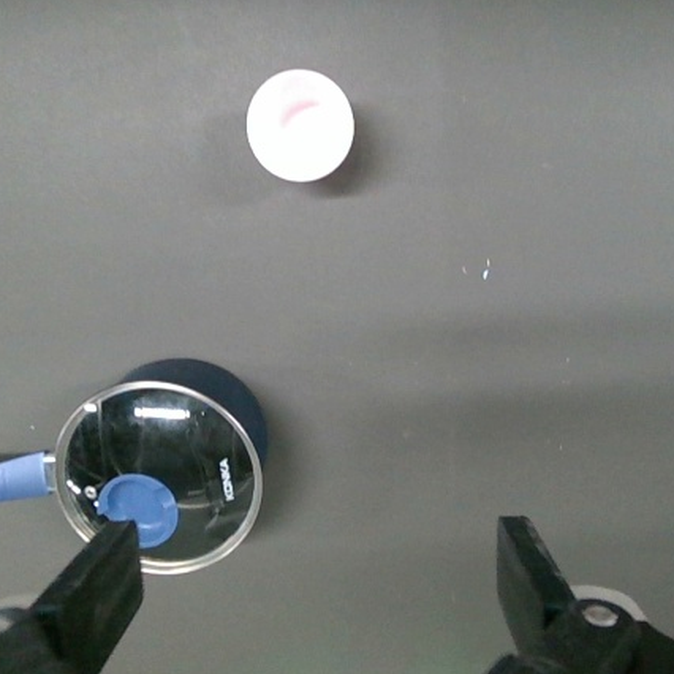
How far does the arm still need to advance before the fingertips are even with the dark pot at (241, 401)? Answer in a sentence.

The dark pot at (241, 401) lies ahead of the gripper tips, along the gripper axis, by 371 mm.

